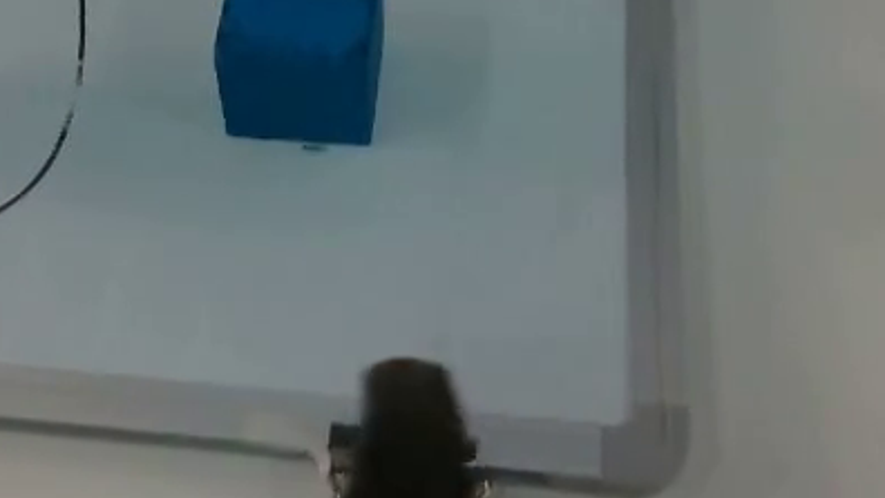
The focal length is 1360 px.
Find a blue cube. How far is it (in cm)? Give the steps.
Location: (302, 7)
Opposite edges: (215, 40), (380, 48)
Size in pixels = sqrt((380 - 215)^2 + (48 - 40)^2) = 165 px
Actual size: about 5.4 cm
Depth = focal length * actual size / size in pixels = 1360 * 5.4 / 165 = 44.5 cm
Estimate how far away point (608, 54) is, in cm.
48.6
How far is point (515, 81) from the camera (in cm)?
48.1
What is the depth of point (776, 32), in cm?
49.2
